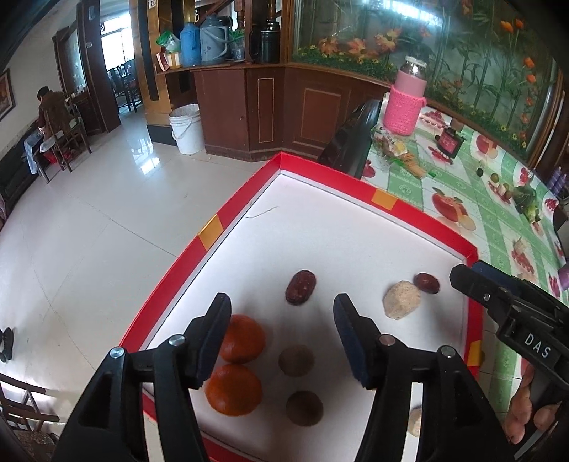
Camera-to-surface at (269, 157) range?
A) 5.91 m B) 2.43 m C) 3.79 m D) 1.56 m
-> D)
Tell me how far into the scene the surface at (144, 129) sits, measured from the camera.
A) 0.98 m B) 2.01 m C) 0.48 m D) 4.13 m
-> B)
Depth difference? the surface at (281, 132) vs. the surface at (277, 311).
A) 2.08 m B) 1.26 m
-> B)
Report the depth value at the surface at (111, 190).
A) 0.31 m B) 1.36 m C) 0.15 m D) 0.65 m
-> B)
